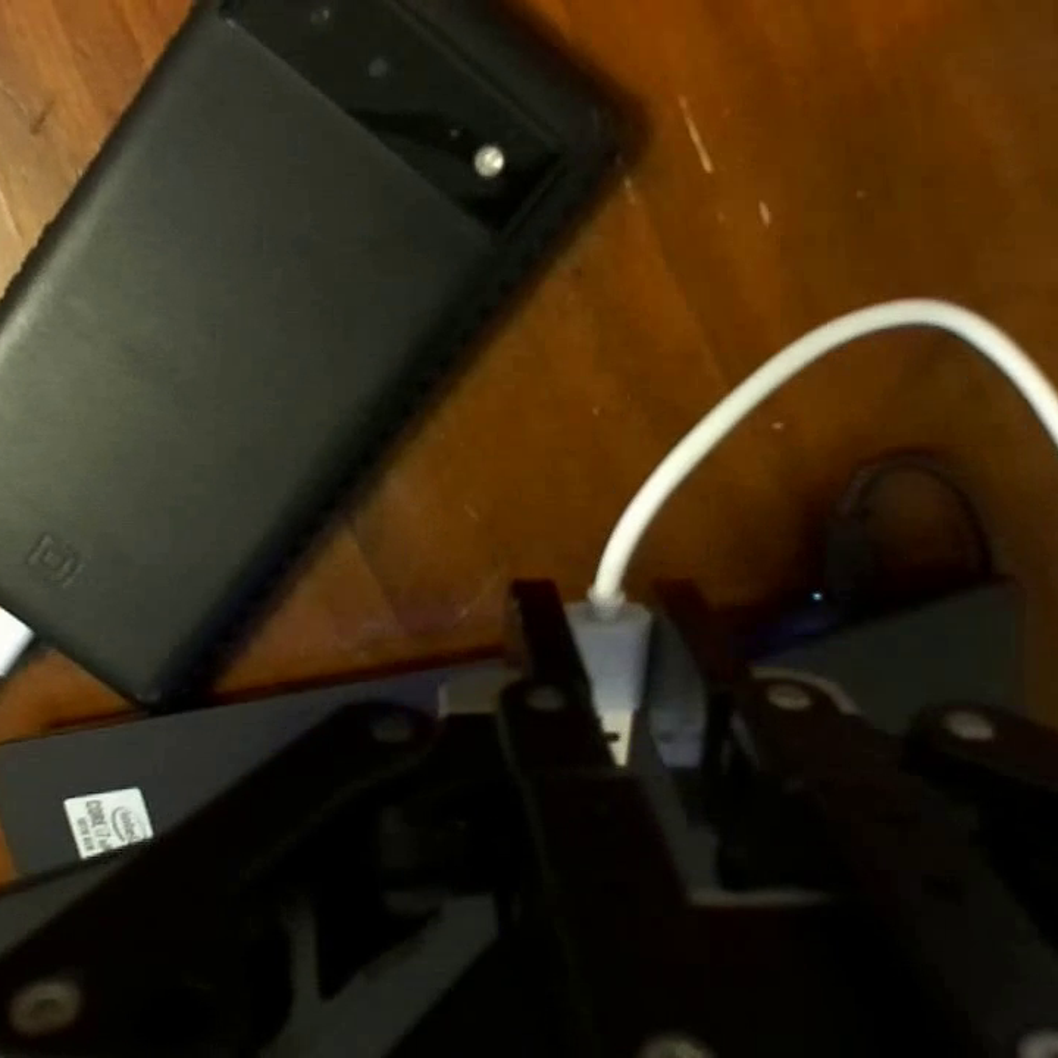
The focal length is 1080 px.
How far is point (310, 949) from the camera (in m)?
0.106
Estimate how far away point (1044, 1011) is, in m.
0.073
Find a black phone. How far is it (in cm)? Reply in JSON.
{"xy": [354, 156], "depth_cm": 20.7}
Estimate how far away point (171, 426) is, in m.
0.222
